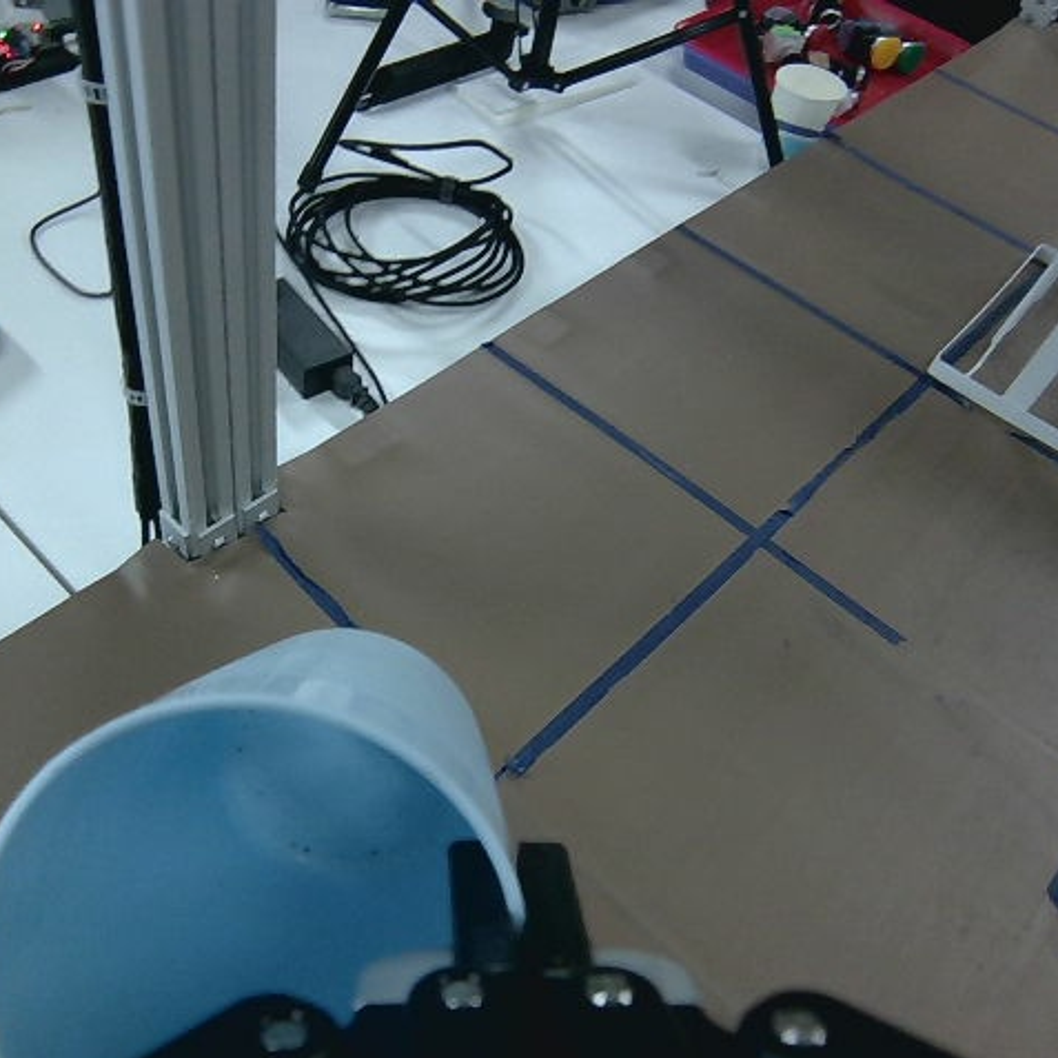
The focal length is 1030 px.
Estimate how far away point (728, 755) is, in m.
0.56
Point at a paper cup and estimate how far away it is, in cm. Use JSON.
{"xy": [808, 94], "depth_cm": 102.9}
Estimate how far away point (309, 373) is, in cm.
78.1
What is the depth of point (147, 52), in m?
0.36
